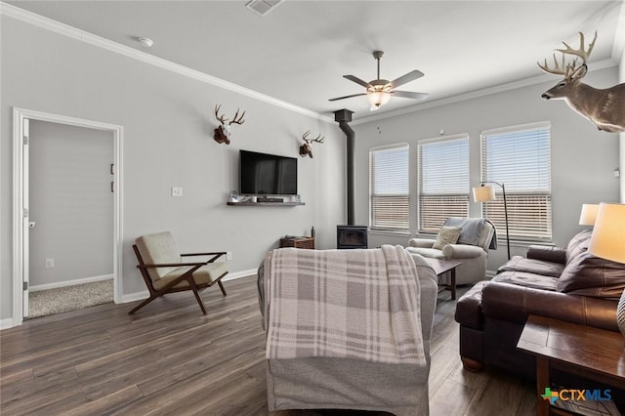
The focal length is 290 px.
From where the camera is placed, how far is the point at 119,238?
139 inches

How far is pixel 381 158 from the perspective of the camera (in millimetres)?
6336

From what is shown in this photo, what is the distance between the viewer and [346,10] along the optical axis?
9.41 feet

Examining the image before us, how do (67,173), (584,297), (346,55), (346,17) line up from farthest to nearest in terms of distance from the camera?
(67,173) > (346,55) > (346,17) > (584,297)

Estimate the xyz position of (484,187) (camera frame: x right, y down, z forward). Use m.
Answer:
(2.50, -0.29, 4.28)

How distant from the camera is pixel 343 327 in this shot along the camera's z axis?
1435 millimetres

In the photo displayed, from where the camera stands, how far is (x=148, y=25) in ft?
10.2

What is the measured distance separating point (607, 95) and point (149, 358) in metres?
4.62

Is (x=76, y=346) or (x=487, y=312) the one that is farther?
(x=76, y=346)

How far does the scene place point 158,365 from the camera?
2.19m

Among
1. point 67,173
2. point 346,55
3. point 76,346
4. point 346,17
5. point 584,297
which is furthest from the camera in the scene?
point 67,173

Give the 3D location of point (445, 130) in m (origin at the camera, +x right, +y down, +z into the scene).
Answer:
(2.41, -1.41, 5.34)

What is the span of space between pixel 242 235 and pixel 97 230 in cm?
234

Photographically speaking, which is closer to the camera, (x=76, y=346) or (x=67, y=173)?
(x=76, y=346)

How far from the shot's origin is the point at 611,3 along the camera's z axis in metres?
2.76

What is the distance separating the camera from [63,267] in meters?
4.41

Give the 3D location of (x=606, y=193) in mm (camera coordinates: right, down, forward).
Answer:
(3857, -186, 3859)

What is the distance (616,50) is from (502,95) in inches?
51.8

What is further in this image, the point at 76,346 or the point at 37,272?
the point at 37,272

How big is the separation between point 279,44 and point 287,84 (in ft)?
3.91

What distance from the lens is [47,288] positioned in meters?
4.25

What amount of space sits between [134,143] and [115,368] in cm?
259

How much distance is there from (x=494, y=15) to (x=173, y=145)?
4006mm
